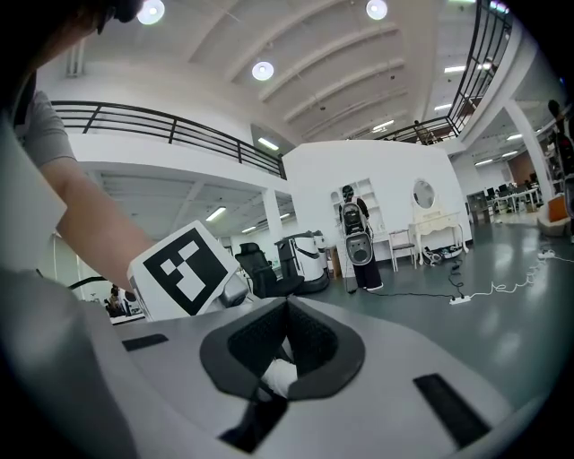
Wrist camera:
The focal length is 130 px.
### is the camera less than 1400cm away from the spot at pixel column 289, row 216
yes

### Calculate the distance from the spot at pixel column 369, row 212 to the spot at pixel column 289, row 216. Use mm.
Just about 3983mm.

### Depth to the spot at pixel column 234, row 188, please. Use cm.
Depth: 320.3cm.

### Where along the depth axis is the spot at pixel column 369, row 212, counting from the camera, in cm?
256.2cm.

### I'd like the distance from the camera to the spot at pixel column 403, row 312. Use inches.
That's 37.8in.

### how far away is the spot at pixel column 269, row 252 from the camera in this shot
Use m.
It's about 6.794m away.

